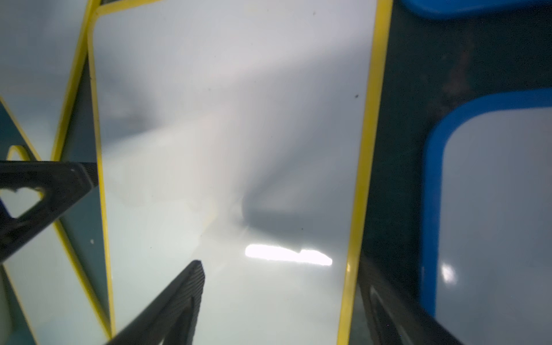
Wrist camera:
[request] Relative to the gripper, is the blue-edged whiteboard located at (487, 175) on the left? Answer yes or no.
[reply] No
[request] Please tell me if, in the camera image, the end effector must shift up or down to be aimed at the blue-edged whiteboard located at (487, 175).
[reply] Up
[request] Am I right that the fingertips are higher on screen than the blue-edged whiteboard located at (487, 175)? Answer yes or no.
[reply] No
